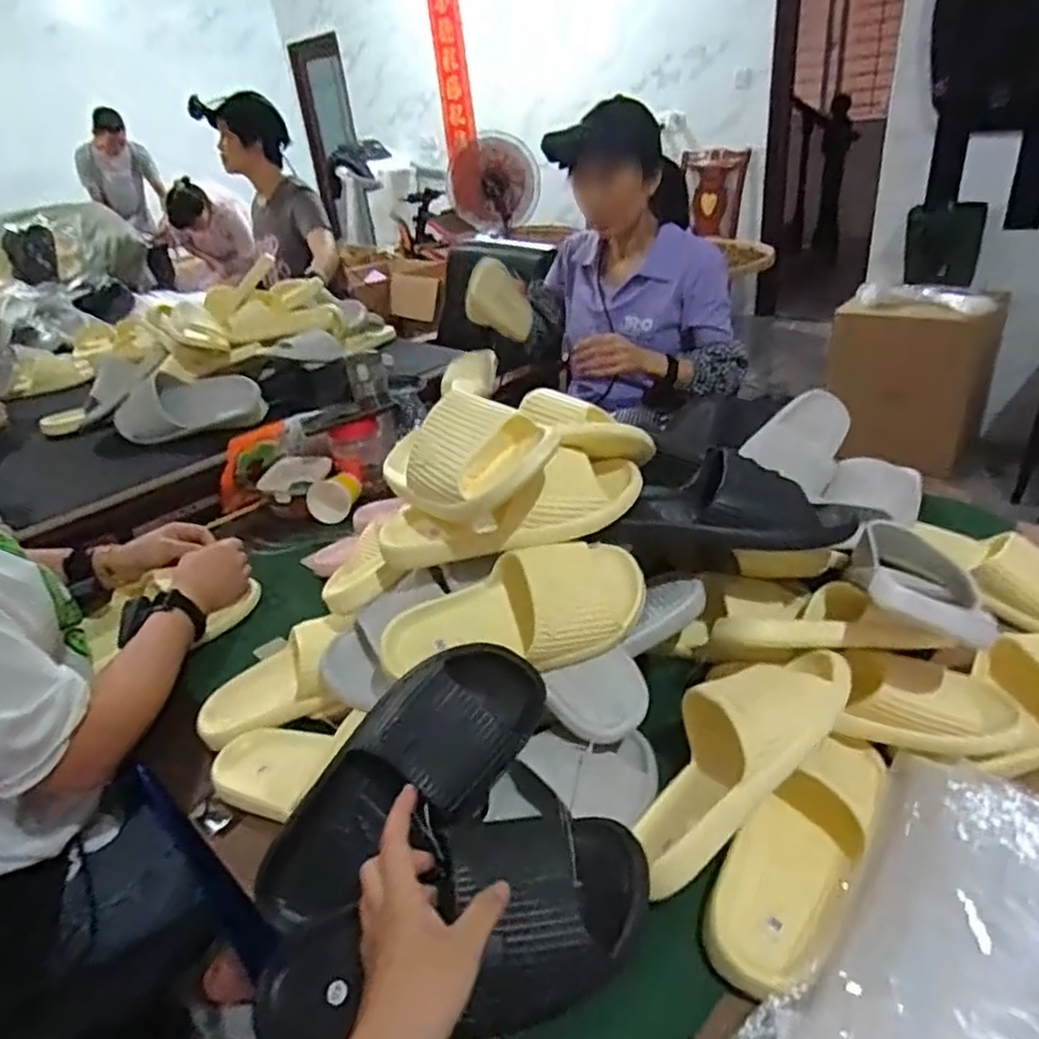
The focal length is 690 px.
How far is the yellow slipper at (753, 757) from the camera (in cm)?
55.3
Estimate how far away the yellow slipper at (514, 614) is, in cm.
61.6
